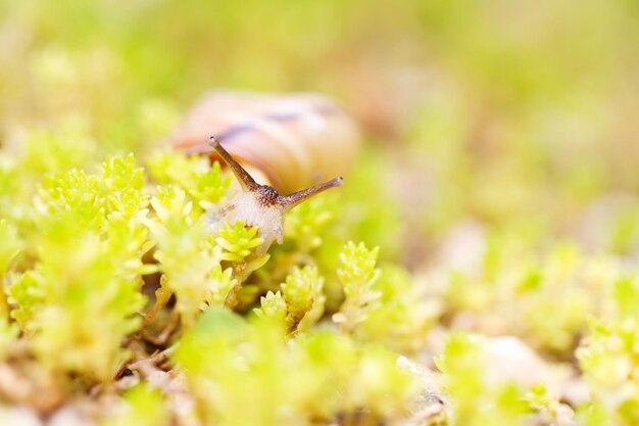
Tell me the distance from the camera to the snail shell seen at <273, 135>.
9.5 centimeters
